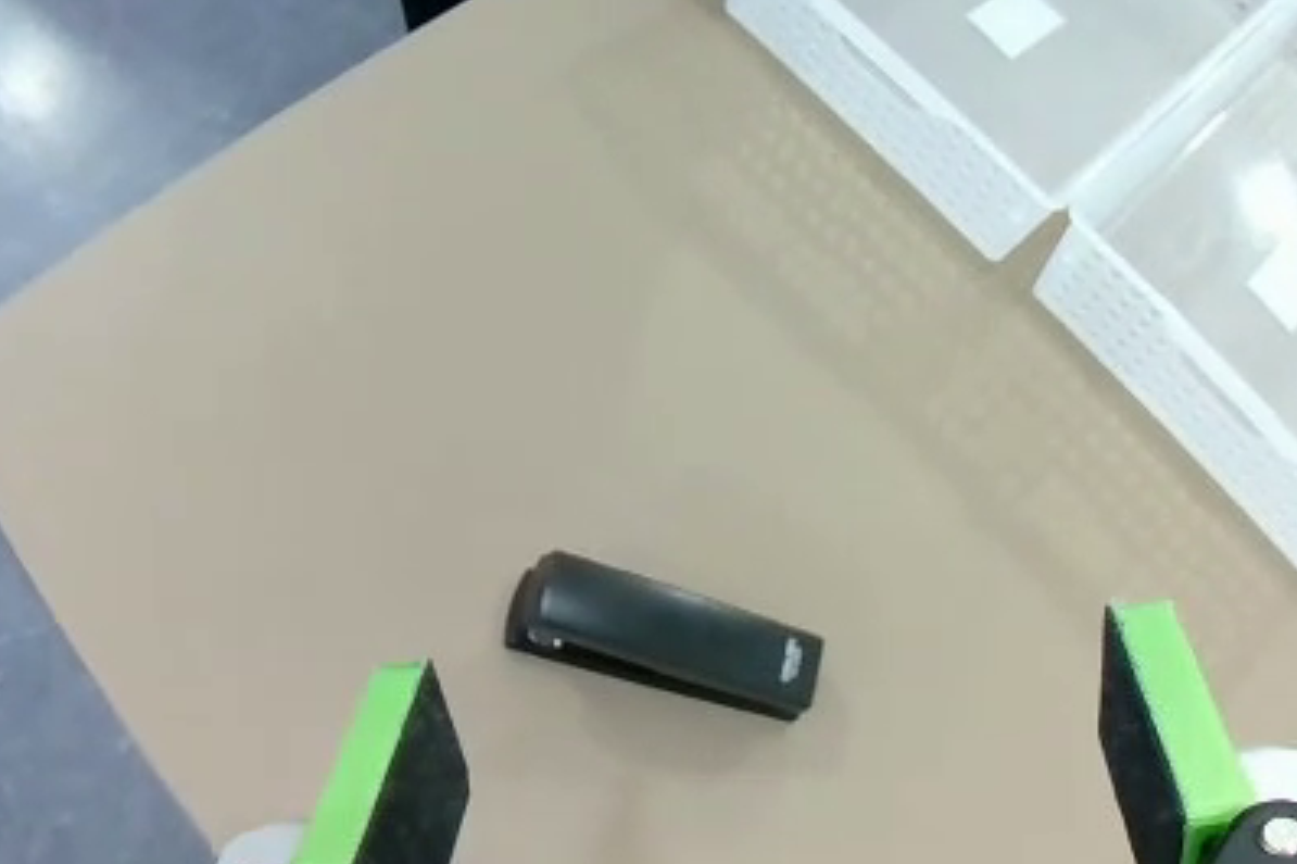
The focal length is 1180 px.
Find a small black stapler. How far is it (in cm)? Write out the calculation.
Location: (611, 621)
Endpoints: (516, 594), (815, 676)
Size in the image = √((815 − 516)² + (676 − 594)²) = 310 px
Physical size ≈ 11.5 cm
Distance from the camera = focal length × physical size ÷ size in the image = 1180 × 11.5 ÷ 310 = 43.8 cm
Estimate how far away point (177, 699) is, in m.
0.422
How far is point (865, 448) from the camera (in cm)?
50.8
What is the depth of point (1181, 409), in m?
0.510
